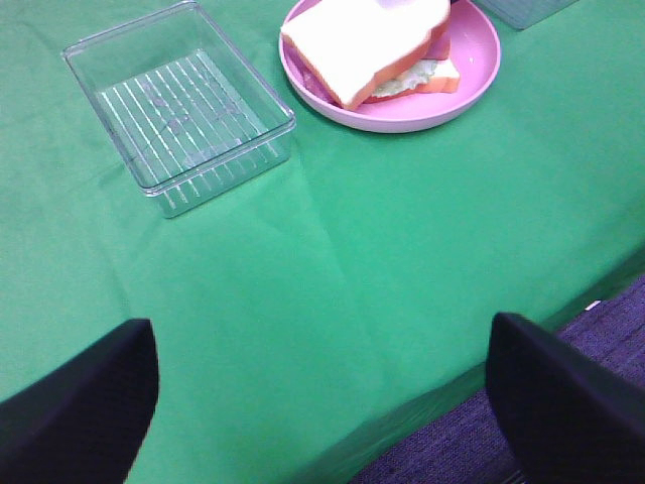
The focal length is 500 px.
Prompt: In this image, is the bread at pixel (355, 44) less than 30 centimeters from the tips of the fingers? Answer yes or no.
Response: no

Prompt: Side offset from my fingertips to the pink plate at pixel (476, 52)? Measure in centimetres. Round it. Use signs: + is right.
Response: 16

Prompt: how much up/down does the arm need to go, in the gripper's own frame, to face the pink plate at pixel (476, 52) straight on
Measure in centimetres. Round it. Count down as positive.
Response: -5

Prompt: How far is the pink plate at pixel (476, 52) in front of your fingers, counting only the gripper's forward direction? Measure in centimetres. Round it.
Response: 42

